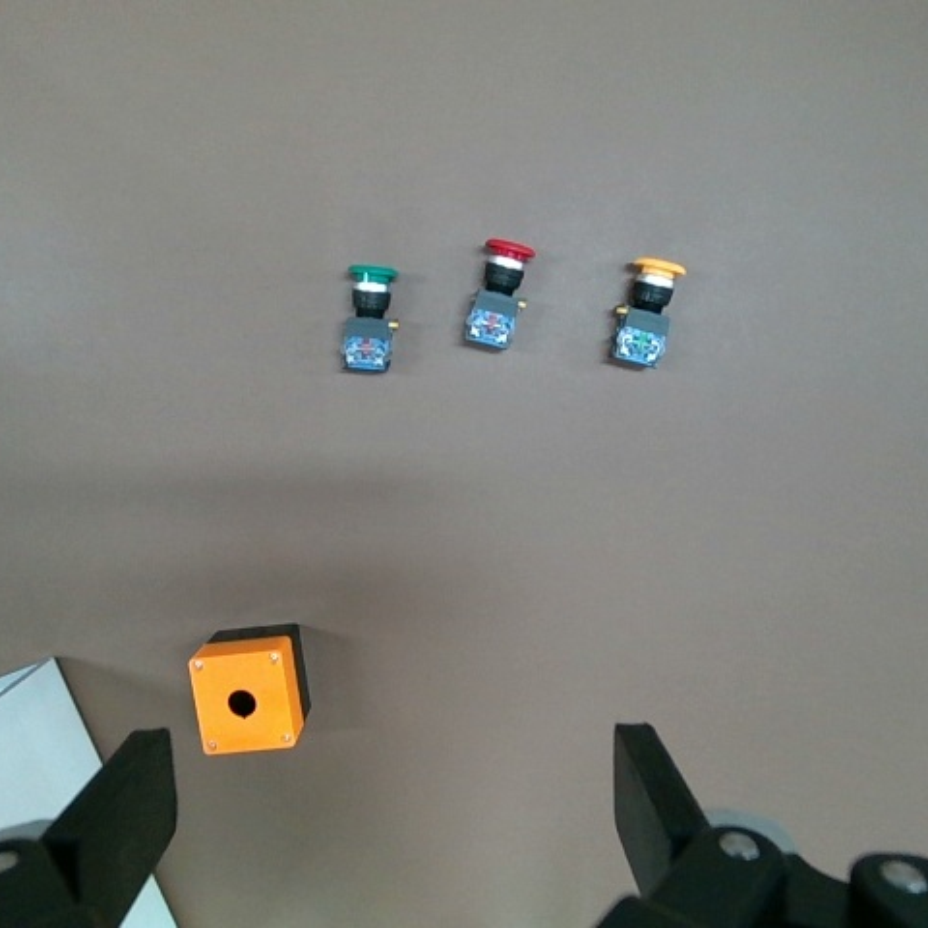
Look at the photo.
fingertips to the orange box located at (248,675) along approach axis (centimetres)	39
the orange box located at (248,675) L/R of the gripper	left
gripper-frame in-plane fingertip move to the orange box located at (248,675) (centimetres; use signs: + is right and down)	[-13, 14]
